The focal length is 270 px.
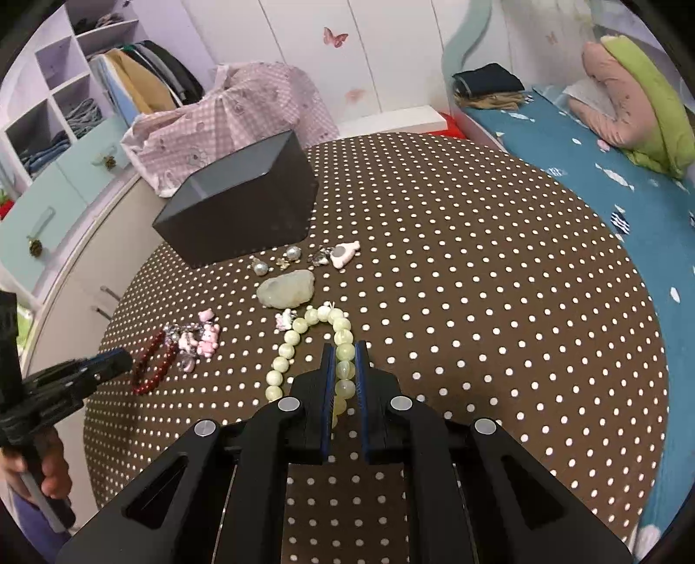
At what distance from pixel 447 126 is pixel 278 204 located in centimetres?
119.8

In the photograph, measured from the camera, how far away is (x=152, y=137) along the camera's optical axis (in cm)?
66.0

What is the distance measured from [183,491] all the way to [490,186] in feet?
0.857

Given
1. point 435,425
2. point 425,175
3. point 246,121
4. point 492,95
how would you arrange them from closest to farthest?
point 435,425, point 425,175, point 246,121, point 492,95

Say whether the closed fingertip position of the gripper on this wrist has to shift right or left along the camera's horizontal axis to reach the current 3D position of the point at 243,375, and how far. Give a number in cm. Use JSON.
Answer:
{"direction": "left", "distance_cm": 6.6}

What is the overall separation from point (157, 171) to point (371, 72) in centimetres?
111.5

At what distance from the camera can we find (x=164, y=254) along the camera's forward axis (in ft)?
1.024

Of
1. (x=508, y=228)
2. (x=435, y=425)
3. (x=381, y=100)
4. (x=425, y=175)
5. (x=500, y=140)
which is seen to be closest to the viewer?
(x=435, y=425)

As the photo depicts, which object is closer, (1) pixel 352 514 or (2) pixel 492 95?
(1) pixel 352 514

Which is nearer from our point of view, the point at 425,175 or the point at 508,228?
the point at 508,228

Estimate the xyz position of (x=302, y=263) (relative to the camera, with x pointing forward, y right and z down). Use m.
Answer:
(0.205, -0.030, -0.020)

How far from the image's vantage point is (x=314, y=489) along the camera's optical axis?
10.8 centimetres

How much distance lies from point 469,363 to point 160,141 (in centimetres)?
100.8

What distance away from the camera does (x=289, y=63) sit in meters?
0.996

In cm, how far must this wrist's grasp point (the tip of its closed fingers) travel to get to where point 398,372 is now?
2.9

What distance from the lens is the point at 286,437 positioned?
2.69 inches

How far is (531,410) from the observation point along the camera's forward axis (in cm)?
9.6

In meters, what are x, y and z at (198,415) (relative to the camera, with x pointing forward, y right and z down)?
(0.152, -0.100, 0.087)

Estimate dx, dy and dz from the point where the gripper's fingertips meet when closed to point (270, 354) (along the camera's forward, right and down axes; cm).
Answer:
(3.6, -4.7, 0.5)

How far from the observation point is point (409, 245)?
0.597 ft

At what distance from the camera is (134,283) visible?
0.301 m

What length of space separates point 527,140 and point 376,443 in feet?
3.500

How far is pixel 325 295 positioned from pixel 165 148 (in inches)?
35.22

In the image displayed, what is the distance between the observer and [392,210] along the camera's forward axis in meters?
0.210

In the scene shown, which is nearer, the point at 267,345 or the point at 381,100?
the point at 267,345

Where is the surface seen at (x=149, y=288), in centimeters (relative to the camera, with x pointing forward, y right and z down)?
(27.4, -24.1, -0.1)

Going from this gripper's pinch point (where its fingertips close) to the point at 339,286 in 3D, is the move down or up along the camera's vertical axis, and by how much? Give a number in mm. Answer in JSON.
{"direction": "up", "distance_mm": 38}
